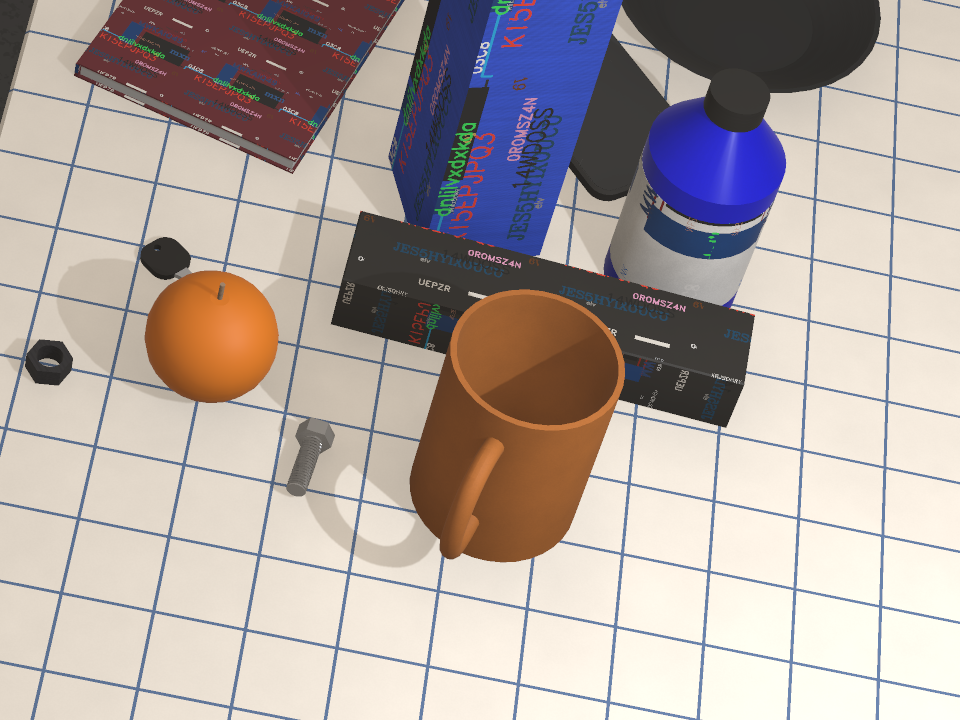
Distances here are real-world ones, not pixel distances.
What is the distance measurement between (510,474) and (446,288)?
139 mm

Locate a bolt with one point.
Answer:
[311,445]

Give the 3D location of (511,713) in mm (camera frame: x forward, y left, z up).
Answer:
(1480, -14, -162)

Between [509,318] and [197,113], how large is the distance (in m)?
0.241

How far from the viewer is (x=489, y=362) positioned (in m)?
1.535

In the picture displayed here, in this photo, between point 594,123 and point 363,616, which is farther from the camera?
point 594,123

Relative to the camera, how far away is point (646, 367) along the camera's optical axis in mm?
1584

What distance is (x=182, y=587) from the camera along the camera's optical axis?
4.881 ft

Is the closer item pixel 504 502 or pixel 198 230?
pixel 504 502

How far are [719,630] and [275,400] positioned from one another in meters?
0.241

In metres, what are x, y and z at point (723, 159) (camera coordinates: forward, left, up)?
(1.561, -0.118, 0.097)

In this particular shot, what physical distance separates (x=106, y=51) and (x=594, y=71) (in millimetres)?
278

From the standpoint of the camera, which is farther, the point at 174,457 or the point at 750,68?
the point at 750,68

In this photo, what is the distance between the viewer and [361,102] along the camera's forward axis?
169.9cm

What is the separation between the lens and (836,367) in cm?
164.9

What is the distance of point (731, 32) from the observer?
1.780 metres

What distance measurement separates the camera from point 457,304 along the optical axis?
1.577 m

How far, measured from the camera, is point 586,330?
150.5cm

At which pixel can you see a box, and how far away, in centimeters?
(456, 272), 159.0 centimeters
